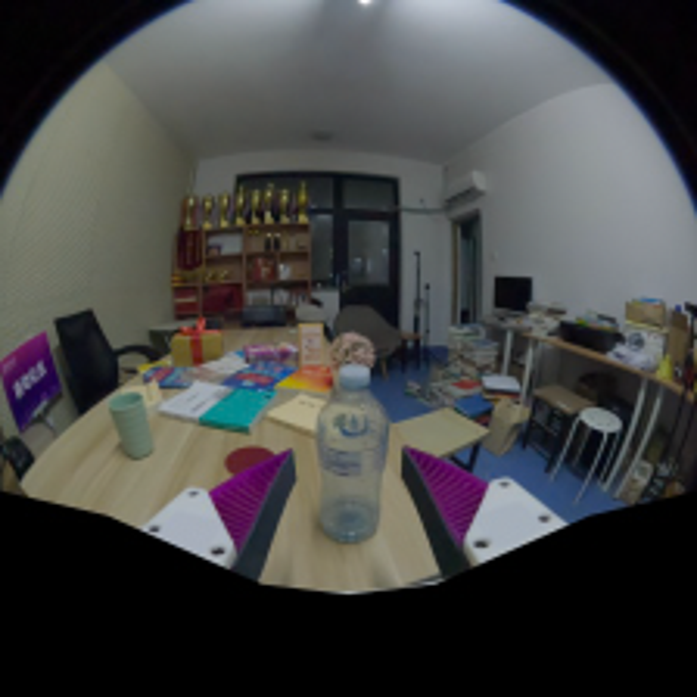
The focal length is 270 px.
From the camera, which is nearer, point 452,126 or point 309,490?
point 309,490

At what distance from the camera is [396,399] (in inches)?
102.91

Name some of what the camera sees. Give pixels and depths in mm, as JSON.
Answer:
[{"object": "table", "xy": [188, 468], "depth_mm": 366}]

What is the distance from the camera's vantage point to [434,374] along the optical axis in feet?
9.04

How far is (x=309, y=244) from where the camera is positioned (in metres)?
3.26

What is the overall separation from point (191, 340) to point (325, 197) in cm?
325.4

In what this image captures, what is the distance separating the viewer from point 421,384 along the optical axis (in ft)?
9.87

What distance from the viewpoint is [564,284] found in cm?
169.0

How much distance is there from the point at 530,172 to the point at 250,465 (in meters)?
3.02

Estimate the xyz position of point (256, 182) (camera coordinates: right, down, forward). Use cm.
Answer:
(-130.4, -230.0, 311.7)

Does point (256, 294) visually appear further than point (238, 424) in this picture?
Yes

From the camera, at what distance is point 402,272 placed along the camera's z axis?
151.32 inches

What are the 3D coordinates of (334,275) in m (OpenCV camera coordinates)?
(-0.217, -0.985, 3.655)

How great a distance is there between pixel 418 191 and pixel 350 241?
139.8cm

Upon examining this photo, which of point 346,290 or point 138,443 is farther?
point 346,290

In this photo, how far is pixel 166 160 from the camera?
6.497ft

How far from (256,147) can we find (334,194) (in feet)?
4.51

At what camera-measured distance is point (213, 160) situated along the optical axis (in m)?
2.86
